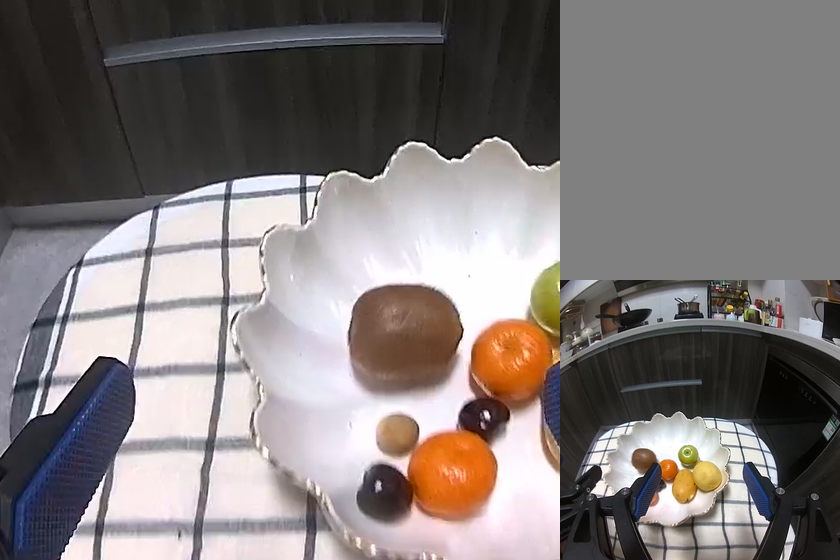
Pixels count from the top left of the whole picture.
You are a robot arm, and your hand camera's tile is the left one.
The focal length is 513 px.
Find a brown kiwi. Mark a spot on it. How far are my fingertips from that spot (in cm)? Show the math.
Where the fingertips would meet: pixel (337, 350), depth ~ 13.1 cm
Brown kiwi: pixel (405, 335), depth ~ 25.7 cm
Forward = object depth - fingertip depth = 25.7 - 13.1 = 12.6 cm
Right of the fingertips ~ 3.5 cm
Down from the fingertips ~ 2.6 cm
Distance = sqrt(forward**2 + right**2 + down**2) = sqrt(12.6**2 + 3.5**2 + 2.6**2) = 13.3 cm
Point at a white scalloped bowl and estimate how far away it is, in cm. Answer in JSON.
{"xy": [428, 219], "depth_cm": 35.4}
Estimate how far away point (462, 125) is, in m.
0.930
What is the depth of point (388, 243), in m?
0.345
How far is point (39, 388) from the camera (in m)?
0.291
